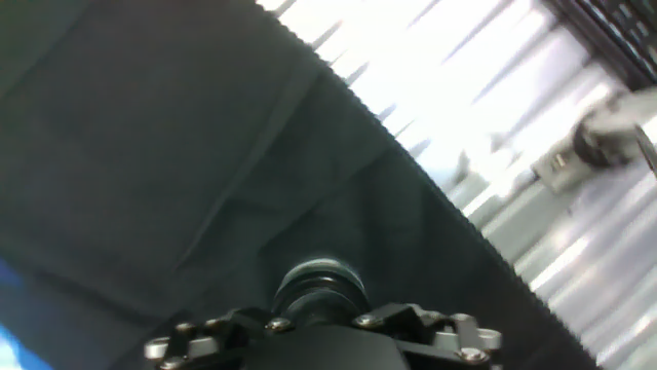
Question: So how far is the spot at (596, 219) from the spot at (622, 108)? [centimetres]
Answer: Approximately 9.9 centimetres

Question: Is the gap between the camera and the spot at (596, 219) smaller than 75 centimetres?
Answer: Yes

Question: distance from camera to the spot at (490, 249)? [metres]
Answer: Approximately 0.380 metres

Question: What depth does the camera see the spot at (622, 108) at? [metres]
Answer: Approximately 0.331 metres

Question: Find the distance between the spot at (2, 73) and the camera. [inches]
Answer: Approximately 15.0 inches

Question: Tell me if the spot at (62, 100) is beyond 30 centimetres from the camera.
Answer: Yes

